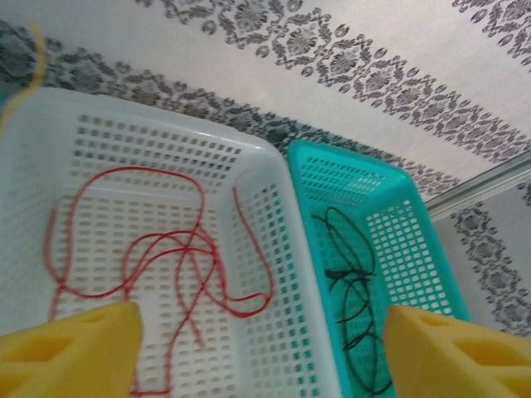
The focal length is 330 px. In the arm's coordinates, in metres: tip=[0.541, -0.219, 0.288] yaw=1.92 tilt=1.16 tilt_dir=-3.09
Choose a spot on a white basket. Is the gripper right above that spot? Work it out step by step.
White basket: at (65, 136)
Spot straight below the gripper: (90, 388)
Gap right in the image ≈ -0.088 m
Gap up in the image ≈ 0.187 m
Image right, in the arm's axes = (cos(yaw), sin(yaw)) = (cos(1.92), sin(1.92)) = (-0.342, 0.940)
Image up, in the arm's axes = (-sin(yaw), cos(yaw)) = (-0.940, -0.342)
Move = gap right × image right + gap up × image up = -0.088 × (-0.342, 0.940) + 0.187 × (-0.940, -0.342) = (-0.146, -0.147) m
Goal = tip + move = (0.541, -0.219) + (-0.146, -0.147) = (0.395, -0.366) m
Distance to move = √((-0.146)² + (-0.147)²) = 0.207 m
Lined up (within 0.02 m)? 0.207 ≥ 0.02, so no
